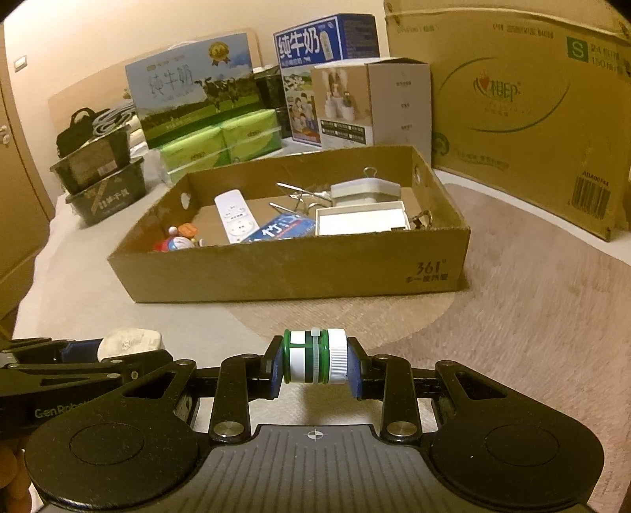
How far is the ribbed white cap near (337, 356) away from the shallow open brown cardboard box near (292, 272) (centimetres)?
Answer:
It comes to 12.3 cm.
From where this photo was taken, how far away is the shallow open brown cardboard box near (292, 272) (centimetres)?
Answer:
It's about 23.5 cm away.
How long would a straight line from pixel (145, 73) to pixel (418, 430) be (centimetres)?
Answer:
I get 65.8 cm.
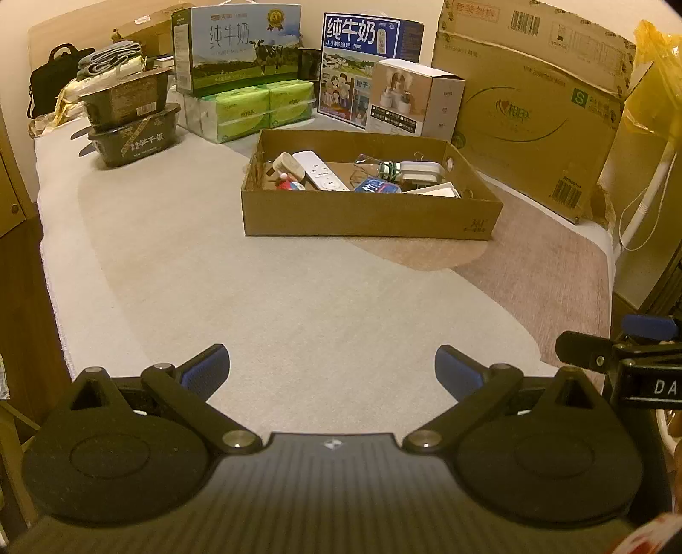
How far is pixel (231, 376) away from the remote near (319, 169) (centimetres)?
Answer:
It comes to 34.1 cm.
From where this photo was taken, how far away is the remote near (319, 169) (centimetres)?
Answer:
It's about 47.5 cm away.
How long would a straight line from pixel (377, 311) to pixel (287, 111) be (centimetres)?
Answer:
I get 54.2 cm.
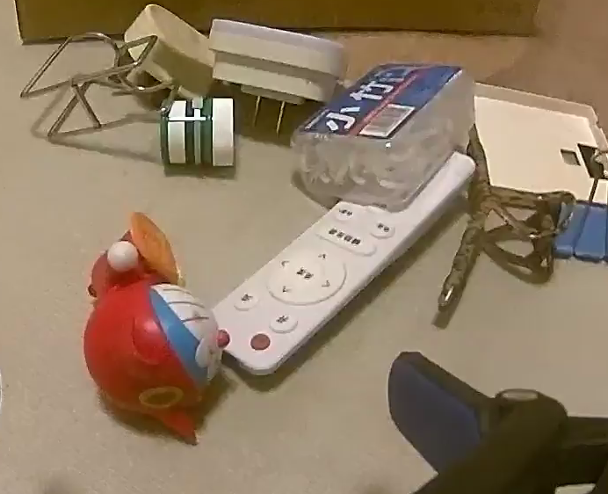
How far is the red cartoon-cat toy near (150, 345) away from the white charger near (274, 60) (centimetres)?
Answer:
It comes to 14.8 cm.
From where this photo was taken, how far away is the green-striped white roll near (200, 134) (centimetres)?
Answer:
It's about 28.0 cm away.
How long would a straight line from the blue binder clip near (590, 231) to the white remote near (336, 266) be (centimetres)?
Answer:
I get 13.6 cm.
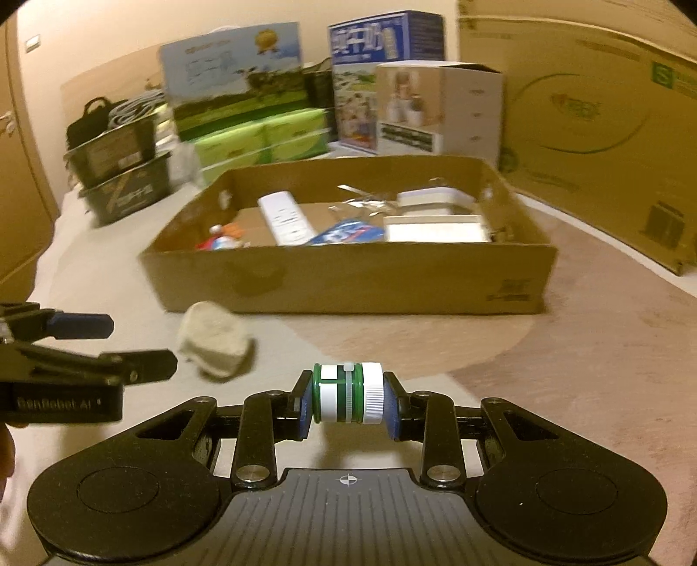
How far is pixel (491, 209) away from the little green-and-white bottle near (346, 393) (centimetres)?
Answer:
It comes to 30.2 cm.
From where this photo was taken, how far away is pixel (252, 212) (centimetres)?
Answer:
It's about 40.9 cm away.
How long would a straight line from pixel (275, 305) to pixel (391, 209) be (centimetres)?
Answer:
I get 20.6 cm.
